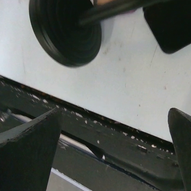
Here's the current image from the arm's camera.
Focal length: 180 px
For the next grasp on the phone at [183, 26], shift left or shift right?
Right, no doubt.
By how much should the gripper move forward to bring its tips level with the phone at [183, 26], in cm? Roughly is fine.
Something like 13 cm.
